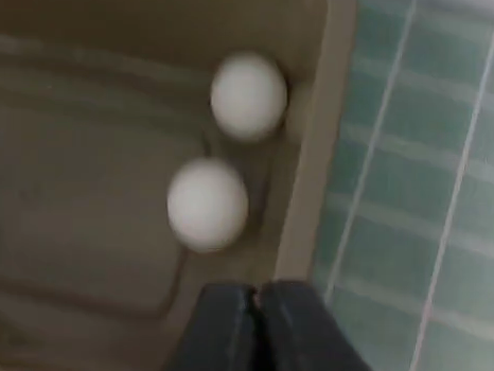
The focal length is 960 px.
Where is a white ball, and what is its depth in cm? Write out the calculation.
Location: (205, 200)
Edges: (208, 158), (208, 251)
Apparent size = 251 - 158 = 93 px
Actual size ≈ 4.6 cm
Distance from the camera = focal length × actual size / apparent size = 960 × 4.6 / 93 = 47.5 cm
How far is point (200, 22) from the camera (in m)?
0.499
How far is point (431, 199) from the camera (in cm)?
50.4
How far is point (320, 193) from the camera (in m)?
0.411
